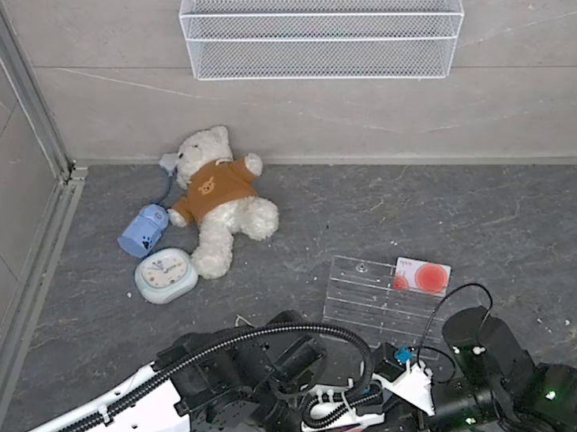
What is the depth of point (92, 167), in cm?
124.0
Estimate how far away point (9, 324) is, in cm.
104.6
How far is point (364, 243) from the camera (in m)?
1.104
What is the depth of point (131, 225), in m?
1.065
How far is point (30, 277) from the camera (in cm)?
110.2
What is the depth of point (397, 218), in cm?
114.0
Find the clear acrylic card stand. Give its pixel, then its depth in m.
(361, 288), 0.969 m
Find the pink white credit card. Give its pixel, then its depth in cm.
(410, 274), 94.4 cm
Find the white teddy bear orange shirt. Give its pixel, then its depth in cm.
(217, 199), 106.7 cm
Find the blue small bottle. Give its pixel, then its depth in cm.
(140, 236), 104.6 cm
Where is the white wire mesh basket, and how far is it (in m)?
(259, 33), 0.901 m
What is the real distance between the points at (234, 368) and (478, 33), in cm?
79.0
